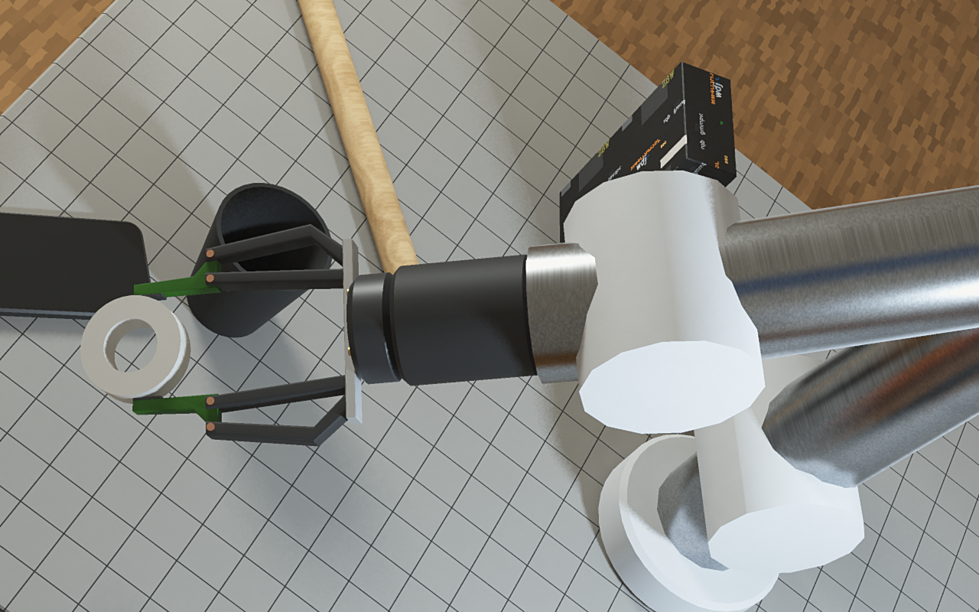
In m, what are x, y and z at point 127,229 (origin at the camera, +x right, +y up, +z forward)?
(-0.234, 0.050, 1.381)

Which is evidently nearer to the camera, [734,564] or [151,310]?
[151,310]

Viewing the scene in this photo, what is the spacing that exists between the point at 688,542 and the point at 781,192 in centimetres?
40.1

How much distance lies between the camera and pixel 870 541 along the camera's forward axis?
5.154 ft

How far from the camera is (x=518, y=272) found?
1170 mm

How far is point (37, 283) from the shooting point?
1327mm

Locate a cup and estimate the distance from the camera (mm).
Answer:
[246, 222], 1380 mm

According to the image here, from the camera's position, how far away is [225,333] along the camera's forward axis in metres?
1.381

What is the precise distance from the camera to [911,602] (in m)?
1.560

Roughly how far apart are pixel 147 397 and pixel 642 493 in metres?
0.382

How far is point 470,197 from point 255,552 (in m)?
0.356

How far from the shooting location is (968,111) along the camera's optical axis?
3.167m

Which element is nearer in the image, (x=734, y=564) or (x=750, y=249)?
(x=750, y=249)

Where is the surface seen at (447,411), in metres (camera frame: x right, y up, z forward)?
(-0.029, -0.071, 1.442)

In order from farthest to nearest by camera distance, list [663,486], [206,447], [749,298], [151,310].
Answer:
[663,486] > [206,447] > [151,310] > [749,298]

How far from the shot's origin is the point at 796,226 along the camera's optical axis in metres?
1.161

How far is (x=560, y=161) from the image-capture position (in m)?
1.616

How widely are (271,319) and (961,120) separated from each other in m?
1.948
